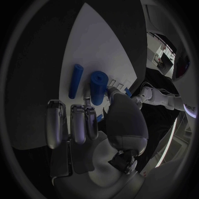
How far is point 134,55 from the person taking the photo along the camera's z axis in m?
0.137

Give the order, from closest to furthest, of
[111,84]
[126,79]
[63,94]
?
1. [63,94]
2. [111,84]
3. [126,79]

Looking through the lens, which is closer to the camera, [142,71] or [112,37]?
[112,37]

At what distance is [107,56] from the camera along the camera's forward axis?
95 millimetres

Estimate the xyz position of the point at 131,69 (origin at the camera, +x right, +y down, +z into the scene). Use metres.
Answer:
(0.133, -0.093, 0.189)

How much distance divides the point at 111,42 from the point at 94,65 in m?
0.047

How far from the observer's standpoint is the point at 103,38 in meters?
0.067

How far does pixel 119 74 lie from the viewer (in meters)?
0.159

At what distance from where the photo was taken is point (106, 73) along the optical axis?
125 millimetres

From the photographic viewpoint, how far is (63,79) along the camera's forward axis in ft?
0.254

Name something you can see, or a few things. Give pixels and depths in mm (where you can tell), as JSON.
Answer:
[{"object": "thick blue cylinder", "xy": [98, 87]}, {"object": "thinner rod", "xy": [75, 81], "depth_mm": 79}]

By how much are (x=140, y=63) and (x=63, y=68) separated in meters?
0.309

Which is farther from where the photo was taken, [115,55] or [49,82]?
[115,55]

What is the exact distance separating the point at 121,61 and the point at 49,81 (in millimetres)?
157

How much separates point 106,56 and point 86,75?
48mm

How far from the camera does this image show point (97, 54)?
0.082m

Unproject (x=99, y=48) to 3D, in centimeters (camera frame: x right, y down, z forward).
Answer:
(0.2, -6.5, 7.7)

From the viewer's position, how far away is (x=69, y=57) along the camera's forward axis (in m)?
0.062
